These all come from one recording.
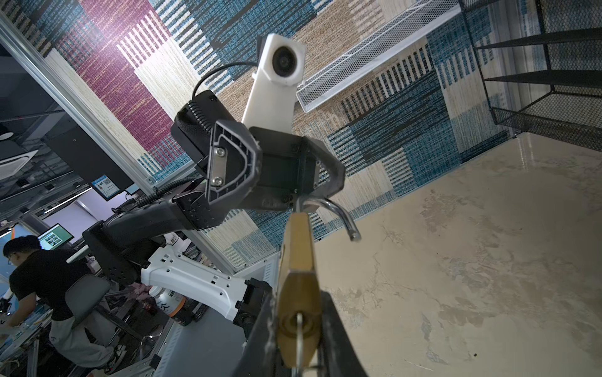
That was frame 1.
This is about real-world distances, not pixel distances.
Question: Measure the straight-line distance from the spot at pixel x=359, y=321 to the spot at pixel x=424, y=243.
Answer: 212 mm

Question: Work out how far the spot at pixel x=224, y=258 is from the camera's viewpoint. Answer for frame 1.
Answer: 804 mm

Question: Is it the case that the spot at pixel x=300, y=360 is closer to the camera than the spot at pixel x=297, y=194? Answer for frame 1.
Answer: yes

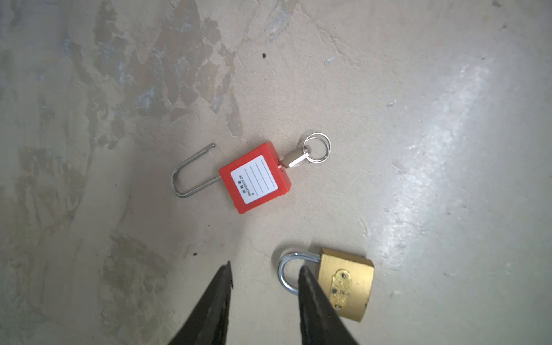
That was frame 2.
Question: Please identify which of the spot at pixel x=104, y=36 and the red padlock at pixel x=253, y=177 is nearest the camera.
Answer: the red padlock at pixel x=253, y=177

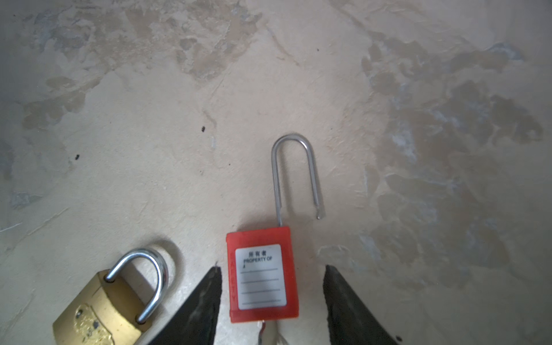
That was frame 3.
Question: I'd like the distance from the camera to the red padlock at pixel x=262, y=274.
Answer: 111 mm

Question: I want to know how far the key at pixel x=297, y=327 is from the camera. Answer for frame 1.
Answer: 67 mm

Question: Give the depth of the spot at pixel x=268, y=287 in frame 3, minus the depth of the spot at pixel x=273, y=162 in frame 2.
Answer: -34 mm

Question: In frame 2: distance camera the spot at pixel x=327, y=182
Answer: 157 mm

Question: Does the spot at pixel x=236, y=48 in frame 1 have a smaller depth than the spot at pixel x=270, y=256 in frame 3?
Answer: no

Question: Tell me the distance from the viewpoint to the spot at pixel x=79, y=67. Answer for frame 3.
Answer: 174 mm

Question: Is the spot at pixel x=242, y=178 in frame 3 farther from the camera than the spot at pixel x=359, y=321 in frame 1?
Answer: no

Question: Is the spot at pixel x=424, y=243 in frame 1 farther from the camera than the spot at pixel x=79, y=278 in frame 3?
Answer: yes

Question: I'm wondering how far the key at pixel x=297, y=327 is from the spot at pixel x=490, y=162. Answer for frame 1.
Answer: 684 mm

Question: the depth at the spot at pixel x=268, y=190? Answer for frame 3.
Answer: 140 mm

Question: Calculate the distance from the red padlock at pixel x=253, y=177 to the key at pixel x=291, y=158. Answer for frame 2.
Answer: 35 mm

